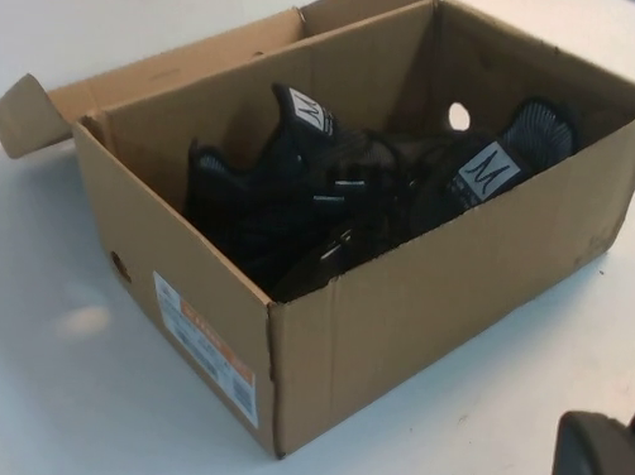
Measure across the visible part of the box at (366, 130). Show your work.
Physical span: about 33.3 cm
Edge pixels: (125, 286), (520, 32)
Apparent span = sqrt((520 - 125)^2 + (286 - 32)^2) = 470 px
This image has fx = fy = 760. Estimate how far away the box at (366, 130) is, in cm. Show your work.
Distance = focal length * physical span / apparent span = 760 * 33.3 / 470 = 53.8 cm
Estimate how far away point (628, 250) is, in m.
0.570
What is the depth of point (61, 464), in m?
0.440
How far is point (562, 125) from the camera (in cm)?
51.5
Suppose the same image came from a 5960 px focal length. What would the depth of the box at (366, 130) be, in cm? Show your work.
Distance = focal length * physical span / apparent span = 5960 * 33.3 / 470 = 422.3 cm
